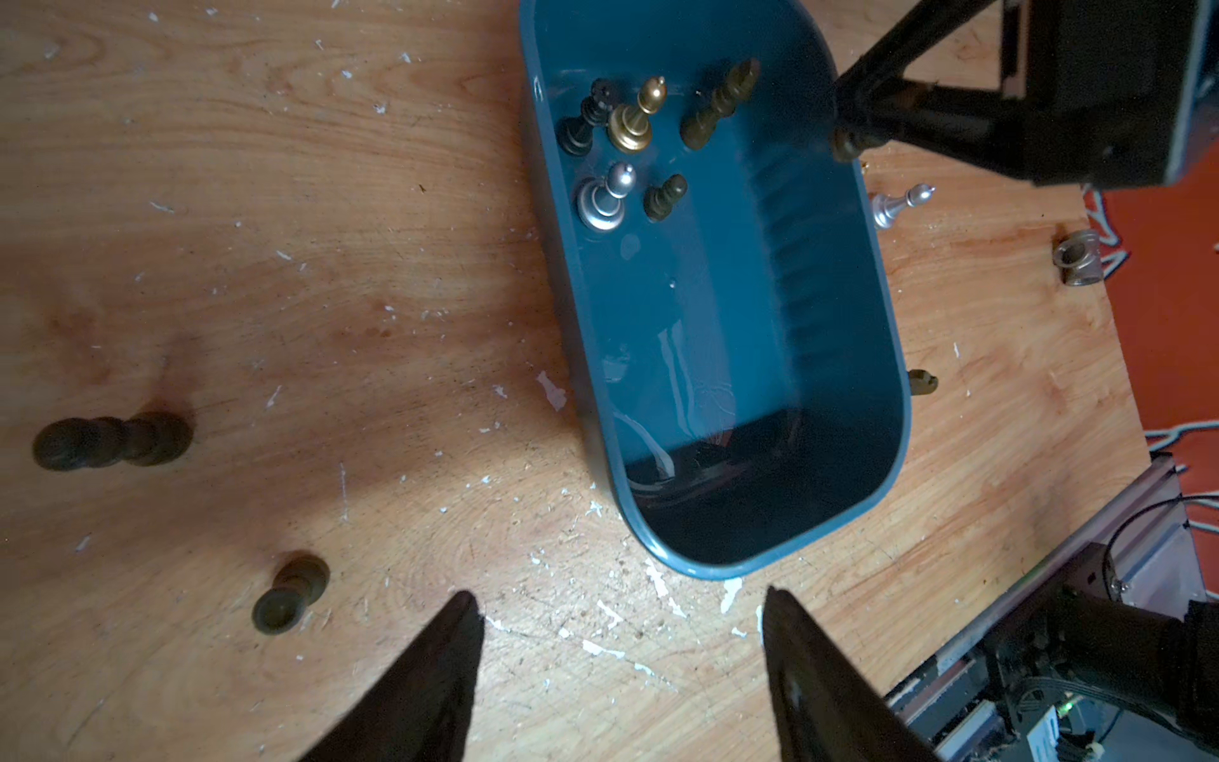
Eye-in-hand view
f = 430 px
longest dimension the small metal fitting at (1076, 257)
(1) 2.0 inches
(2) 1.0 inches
1
